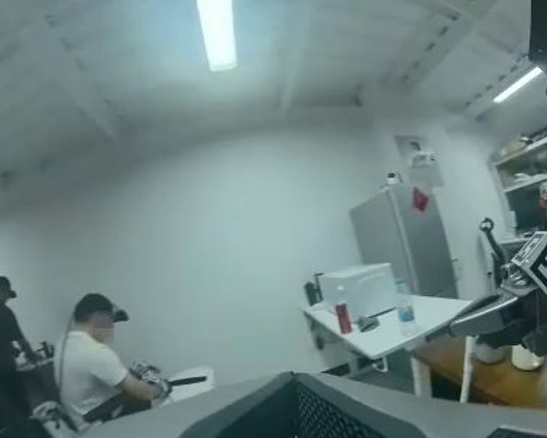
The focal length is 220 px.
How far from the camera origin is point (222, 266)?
1.783m

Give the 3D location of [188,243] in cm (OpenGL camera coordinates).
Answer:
(-72.2, -19.5, -181.2)

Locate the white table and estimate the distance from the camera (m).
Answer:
(381,325), 0.837 m

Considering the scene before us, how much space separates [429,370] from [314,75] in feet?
8.605

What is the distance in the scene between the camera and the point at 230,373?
155.7cm

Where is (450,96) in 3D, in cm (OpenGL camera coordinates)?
(250.3, 193.3, -249.5)

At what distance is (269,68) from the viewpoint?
1962 millimetres

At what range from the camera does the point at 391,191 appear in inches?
55.63

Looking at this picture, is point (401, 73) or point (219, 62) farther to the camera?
point (401, 73)

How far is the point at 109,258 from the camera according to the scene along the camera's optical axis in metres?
1.732

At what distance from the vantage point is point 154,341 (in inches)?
62.06

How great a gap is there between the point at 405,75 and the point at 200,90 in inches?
89.99

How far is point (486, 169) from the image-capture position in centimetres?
235.5

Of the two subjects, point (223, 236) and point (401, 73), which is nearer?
point (223, 236)

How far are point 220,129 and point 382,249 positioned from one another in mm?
1843

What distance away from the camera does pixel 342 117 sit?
7.552 feet

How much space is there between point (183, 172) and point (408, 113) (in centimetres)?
250.8

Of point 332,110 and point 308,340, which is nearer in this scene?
point 308,340
